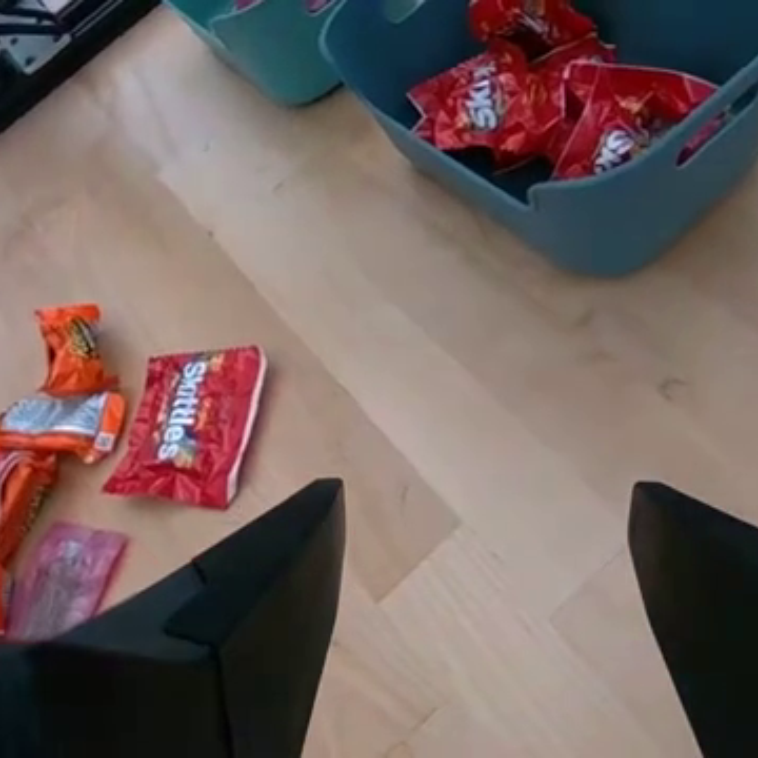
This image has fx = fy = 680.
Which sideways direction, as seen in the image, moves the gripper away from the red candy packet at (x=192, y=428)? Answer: right
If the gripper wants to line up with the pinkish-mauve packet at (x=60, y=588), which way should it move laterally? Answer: left
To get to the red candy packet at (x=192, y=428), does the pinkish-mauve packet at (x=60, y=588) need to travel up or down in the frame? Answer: up
